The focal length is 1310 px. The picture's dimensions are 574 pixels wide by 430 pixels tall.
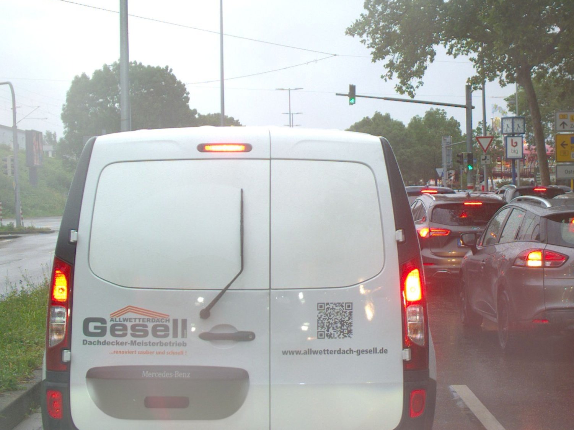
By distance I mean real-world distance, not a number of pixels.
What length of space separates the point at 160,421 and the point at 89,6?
5.75 feet

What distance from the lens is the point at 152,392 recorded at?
18.0ft

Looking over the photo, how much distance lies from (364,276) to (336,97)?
754 mm

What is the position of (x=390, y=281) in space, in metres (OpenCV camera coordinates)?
(0.43, 0.28, 5.50)

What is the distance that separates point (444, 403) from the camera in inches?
217

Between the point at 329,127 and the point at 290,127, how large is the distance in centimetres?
16

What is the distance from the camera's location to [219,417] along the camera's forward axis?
5.43 m

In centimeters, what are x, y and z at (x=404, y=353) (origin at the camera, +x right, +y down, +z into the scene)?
(49, 58, 552)

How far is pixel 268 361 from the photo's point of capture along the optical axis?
17.9ft

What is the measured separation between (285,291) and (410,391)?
0.67 m

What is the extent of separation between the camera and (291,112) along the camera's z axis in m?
5.56

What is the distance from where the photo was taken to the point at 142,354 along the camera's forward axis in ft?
18.0

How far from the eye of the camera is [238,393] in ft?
18.0

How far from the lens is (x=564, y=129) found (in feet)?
142

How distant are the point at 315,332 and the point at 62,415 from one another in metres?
1.11

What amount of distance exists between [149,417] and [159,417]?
0.14ft

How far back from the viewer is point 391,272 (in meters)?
5.53

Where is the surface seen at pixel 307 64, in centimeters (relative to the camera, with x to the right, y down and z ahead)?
(9, -63, 548)
